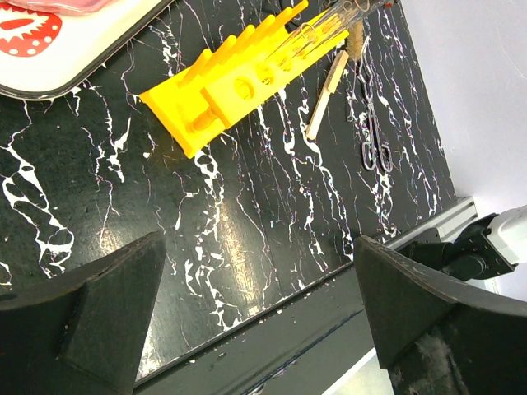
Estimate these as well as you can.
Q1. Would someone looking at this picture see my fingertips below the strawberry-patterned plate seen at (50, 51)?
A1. Yes.

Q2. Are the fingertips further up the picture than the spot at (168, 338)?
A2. Yes.

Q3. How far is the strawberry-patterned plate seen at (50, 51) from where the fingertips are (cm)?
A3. Estimated at 26.8 cm.

